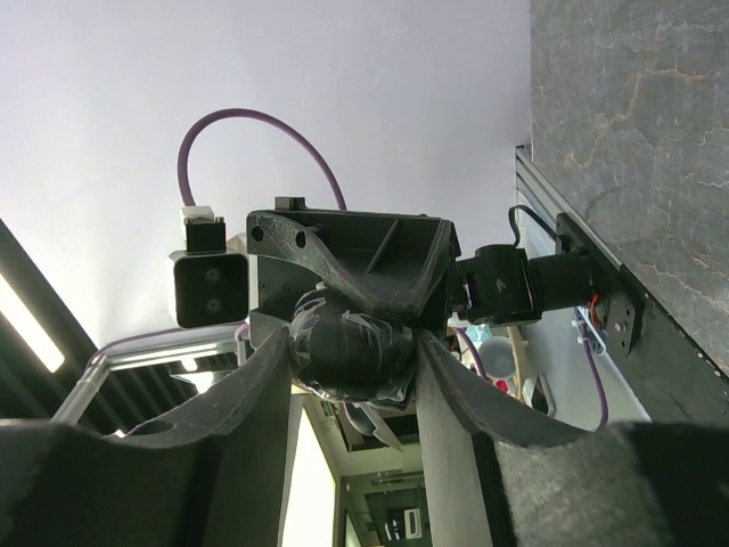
1. How far does the camera sit from the spot at pixel (133, 114)?
70.2 centimeters
2. Which is nearer to us in this shot, the spot at pixel (648, 22) or the spot at pixel (199, 100)?
the spot at pixel (648, 22)
3. Measure the spot at pixel (648, 22) to the spot at pixel (205, 238), straight line.
34.8 centimeters
4. Check whether the spot at pixel (35, 365) lies at a greater depth than the spot at pixel (145, 253). Reply YES or NO.
YES
5. Length of the straight line joining the spot at pixel (605, 60) and the spot at pixel (133, 114)?
66.0 centimeters
6. Which of the spot at pixel (605, 60) and the spot at pixel (205, 238) is at the front, depth-wise?
the spot at pixel (205, 238)
